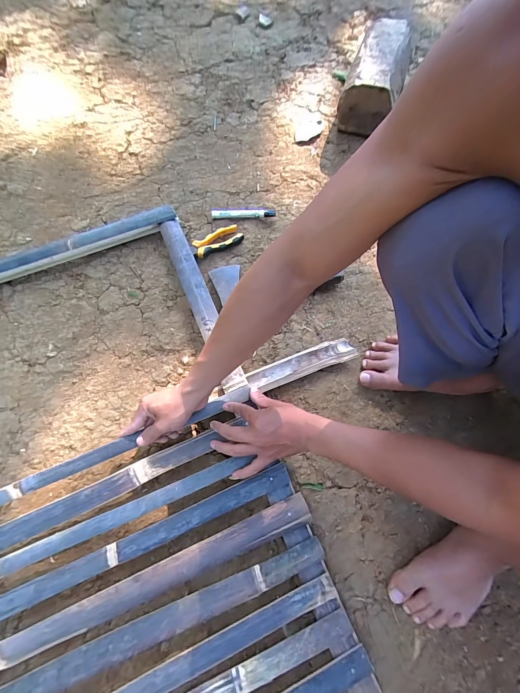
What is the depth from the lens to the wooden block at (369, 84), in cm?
79.4
